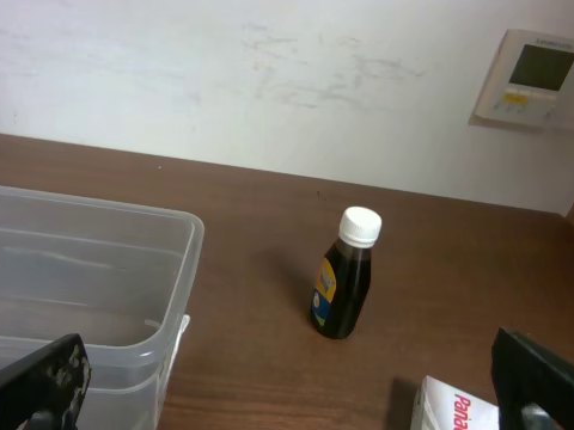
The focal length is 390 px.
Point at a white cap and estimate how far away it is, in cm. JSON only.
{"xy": [362, 221], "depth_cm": 29.4}
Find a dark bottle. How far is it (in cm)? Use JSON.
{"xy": [341, 292], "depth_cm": 31.3}
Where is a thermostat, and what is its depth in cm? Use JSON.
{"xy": [537, 87], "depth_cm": 59.3}
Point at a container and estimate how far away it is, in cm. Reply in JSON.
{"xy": [30, 266], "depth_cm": 29.6}
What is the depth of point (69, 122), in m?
0.59
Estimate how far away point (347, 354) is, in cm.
32.5
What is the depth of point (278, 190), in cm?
58.7
